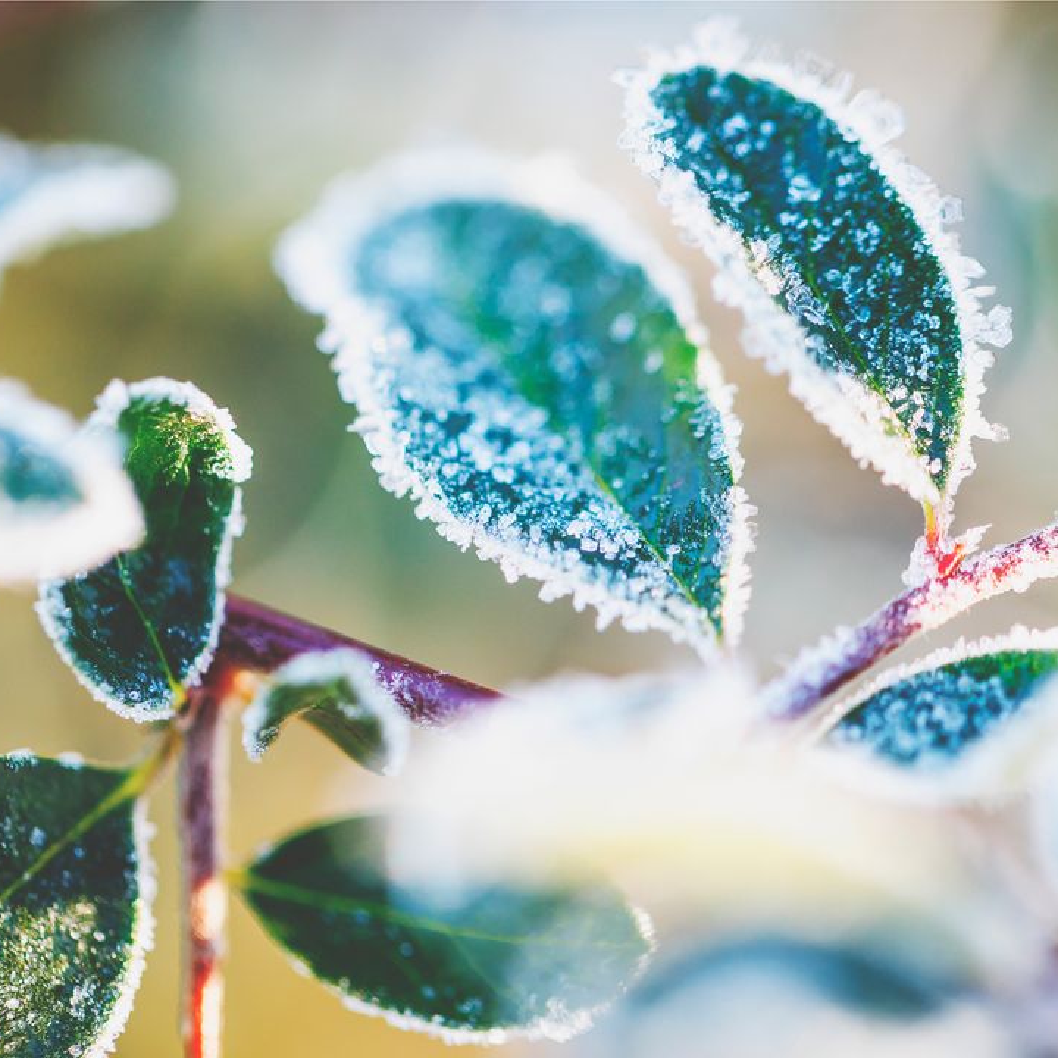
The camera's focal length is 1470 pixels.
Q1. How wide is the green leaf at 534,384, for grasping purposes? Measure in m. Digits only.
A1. 0.015

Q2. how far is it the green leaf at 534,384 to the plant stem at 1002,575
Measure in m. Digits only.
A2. 0.021

